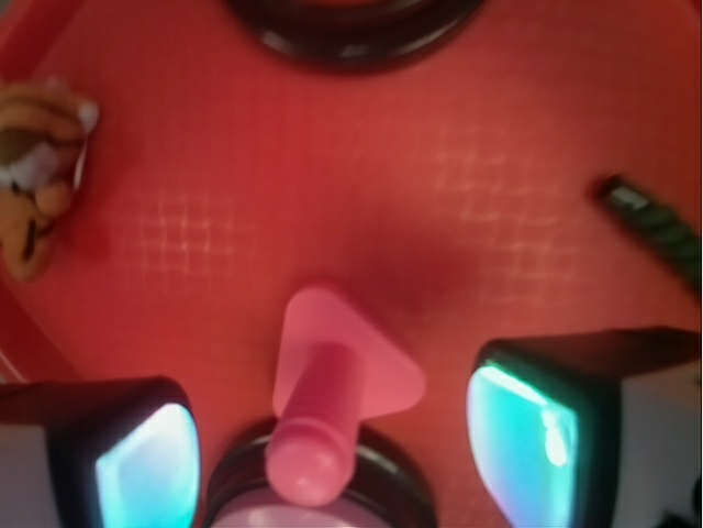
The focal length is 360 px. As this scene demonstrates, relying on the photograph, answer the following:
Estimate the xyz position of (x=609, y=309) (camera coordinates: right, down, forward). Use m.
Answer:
(0.081, 0.012, 0.101)

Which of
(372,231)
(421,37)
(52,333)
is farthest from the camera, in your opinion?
(52,333)

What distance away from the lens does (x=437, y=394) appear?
11.3cm

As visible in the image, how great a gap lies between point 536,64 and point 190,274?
0.12 metres

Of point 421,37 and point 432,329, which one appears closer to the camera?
point 421,37

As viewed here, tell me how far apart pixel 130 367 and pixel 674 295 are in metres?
0.18

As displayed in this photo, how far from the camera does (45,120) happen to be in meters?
0.10

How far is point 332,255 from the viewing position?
0.361 feet

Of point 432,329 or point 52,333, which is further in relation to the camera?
point 52,333

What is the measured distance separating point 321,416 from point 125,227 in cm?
9.3

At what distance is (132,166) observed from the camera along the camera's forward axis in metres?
0.11

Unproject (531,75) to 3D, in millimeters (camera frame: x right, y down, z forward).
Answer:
(53, -52, 93)

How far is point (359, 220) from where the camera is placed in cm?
10.7

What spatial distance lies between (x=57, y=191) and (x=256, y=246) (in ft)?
0.21

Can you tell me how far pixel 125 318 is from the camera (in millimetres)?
125

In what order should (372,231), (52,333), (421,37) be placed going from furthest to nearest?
(52,333) → (372,231) → (421,37)

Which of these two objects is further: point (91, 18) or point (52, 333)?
point (52, 333)

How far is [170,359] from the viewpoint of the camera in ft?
0.41

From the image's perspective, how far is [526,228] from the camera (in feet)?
0.33

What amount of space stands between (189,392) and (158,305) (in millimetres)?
33

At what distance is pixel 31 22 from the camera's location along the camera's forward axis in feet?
0.34

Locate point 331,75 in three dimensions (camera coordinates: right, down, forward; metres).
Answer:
(-0.001, -0.055, 0.101)

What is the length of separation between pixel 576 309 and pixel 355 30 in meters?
0.10
